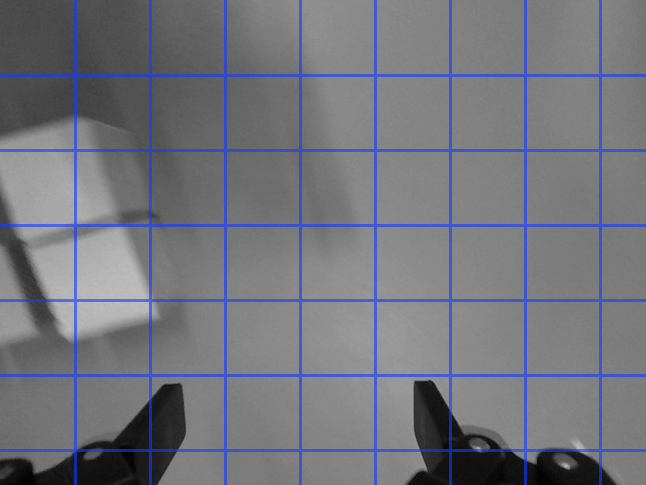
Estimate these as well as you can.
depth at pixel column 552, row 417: 332 millimeters
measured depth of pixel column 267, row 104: 284 millimeters
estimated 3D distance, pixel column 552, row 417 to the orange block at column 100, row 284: 366 millimeters
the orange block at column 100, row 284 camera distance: 231 millimeters
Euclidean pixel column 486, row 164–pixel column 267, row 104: 171 millimeters
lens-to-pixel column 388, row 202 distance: 299 millimeters
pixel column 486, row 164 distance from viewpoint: 299 millimeters
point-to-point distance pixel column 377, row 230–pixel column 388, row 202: 23 millimeters
